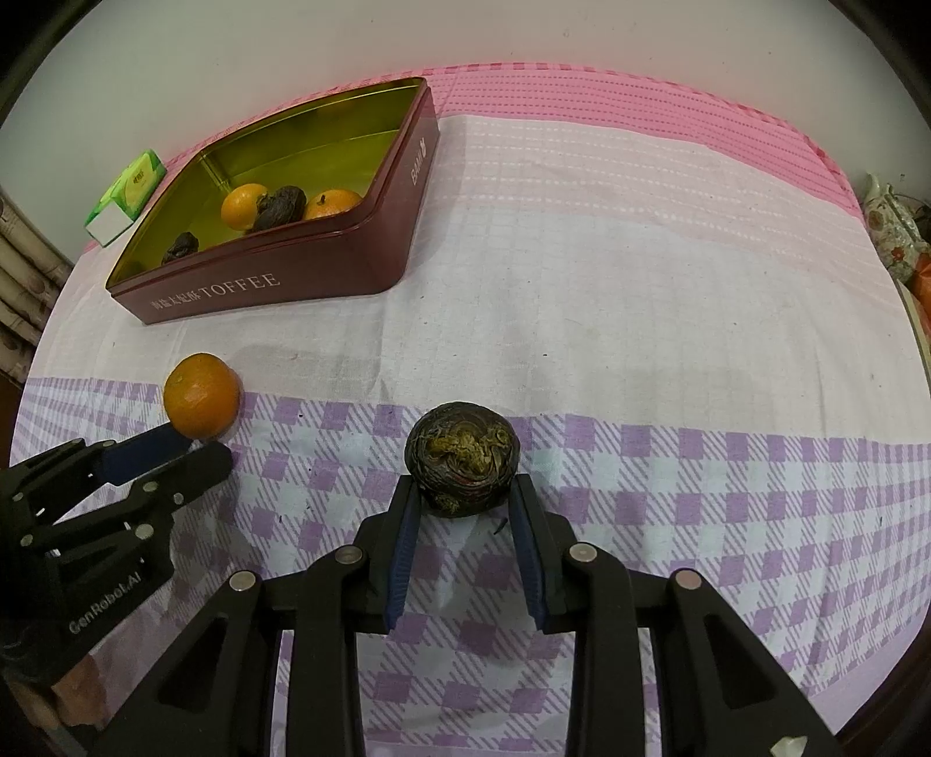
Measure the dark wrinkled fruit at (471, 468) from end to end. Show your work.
Actual size ≈ 3.8 cm
Endpoints: (436, 407), (494, 507)
Size in the image = √((494 - 436)² + (507 - 407)²) = 116 px
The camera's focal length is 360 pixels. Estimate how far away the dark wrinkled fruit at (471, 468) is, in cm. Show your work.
Distance = focal length × actual size / size in the image = 360 × 3.8 / 116 = 11.8 cm
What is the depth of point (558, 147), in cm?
20.1
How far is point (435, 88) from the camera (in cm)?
26.3
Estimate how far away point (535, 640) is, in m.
0.106
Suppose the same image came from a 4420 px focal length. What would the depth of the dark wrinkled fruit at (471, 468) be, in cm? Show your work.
Distance = focal length × actual size / size in the image = 4420 × 3.8 / 116 = 144.8 cm
